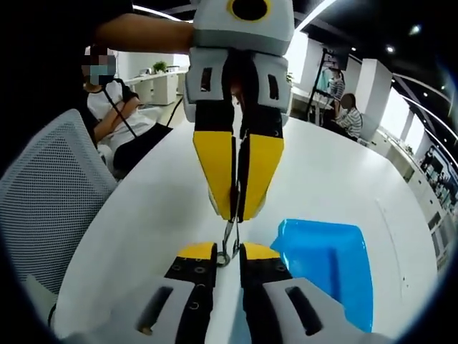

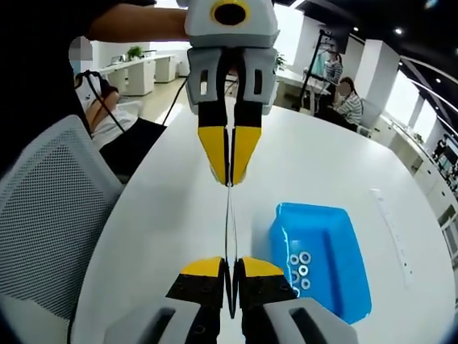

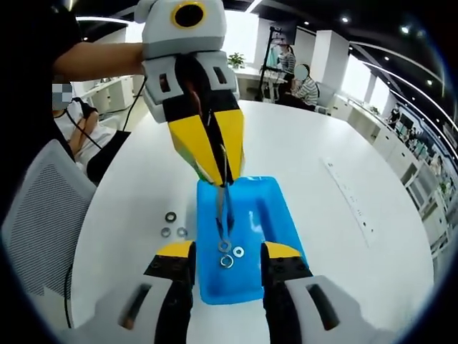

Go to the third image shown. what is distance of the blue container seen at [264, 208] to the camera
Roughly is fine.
About 25 cm from the camera.
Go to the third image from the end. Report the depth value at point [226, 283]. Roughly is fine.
Looks like 13 cm.
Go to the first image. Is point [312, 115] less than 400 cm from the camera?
yes
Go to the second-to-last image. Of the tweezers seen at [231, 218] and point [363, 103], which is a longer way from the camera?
Point [363, 103].
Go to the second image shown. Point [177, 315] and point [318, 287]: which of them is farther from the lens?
It's point [318, 287].
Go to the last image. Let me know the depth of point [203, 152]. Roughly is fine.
The depth is 9 cm.
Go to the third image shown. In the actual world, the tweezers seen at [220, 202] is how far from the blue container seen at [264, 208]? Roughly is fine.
They're about 16 cm apart.
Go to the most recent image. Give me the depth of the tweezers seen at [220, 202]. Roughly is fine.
That's 11 cm.
